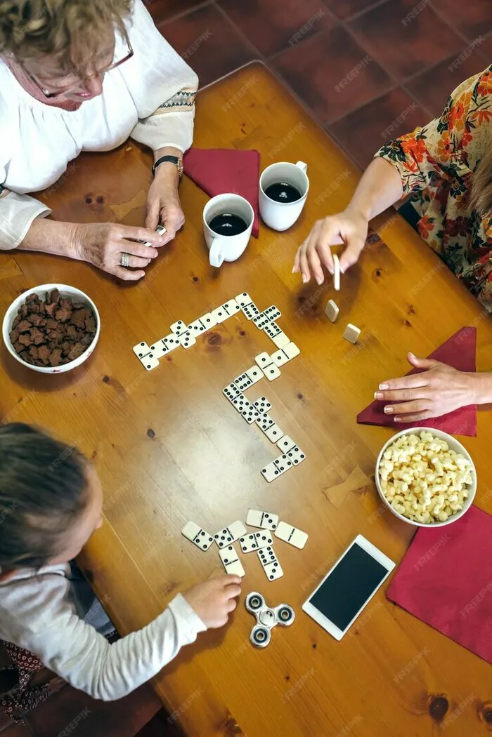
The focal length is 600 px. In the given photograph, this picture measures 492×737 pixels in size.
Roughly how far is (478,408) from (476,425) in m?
0.04

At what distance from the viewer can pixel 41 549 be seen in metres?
1.04

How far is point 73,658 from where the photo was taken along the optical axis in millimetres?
1114

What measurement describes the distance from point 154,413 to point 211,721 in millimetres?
586

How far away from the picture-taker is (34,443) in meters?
1.02

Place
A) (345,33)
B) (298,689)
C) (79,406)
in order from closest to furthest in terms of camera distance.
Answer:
(298,689) → (79,406) → (345,33)

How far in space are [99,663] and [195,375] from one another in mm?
595

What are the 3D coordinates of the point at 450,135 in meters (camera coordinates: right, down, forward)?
(0.49, -0.56, 1.45)

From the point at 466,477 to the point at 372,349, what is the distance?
34 cm

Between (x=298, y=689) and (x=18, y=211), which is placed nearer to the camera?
(x=298, y=689)

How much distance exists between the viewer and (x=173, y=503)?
3.96 ft

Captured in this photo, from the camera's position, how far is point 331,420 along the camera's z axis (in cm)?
129

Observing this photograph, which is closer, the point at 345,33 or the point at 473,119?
the point at 473,119

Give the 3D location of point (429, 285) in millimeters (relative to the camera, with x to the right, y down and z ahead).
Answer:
(434, -198, 1430)

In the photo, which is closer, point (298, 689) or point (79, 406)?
point (298, 689)

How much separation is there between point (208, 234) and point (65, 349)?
41 cm

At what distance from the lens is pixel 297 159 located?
5.01 feet

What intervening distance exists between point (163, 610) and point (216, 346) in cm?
56

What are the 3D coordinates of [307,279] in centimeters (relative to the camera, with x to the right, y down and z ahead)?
(14, -21, 138)

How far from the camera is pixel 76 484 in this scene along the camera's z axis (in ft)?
3.41

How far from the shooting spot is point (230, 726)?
3.46 feet

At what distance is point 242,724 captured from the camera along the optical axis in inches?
41.6

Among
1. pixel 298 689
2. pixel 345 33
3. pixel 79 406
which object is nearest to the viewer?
pixel 298 689
